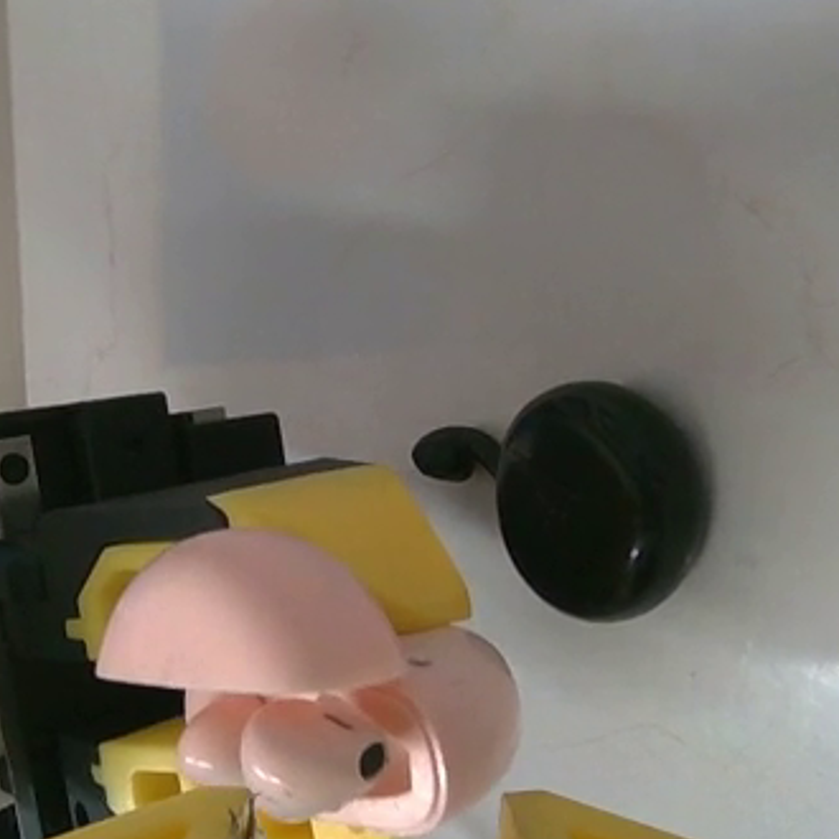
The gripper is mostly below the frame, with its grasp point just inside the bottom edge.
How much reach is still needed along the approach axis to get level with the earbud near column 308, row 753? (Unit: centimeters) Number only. 1.9
